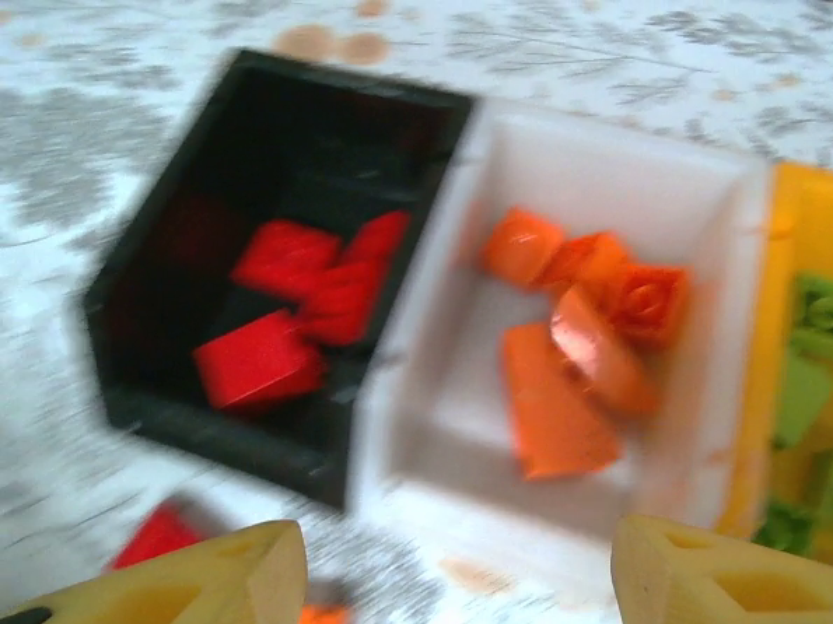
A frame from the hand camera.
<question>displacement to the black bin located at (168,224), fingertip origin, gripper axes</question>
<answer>Left: 12.0cm, up: 1.7cm, forward: 16.0cm.</answer>
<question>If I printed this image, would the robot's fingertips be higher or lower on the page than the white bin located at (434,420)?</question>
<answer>Lower.</answer>
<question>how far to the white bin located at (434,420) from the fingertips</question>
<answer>16.4cm.</answer>
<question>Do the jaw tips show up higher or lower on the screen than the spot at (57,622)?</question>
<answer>Higher.</answer>
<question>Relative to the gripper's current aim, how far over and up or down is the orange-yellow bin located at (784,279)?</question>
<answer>Right: 11.8cm, up: 0.8cm.</answer>
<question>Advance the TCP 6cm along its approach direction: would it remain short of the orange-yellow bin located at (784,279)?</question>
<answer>Yes.</answer>
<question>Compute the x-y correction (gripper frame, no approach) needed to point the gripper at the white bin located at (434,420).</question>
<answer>Left: 0.8cm, down: 7.3cm.</answer>
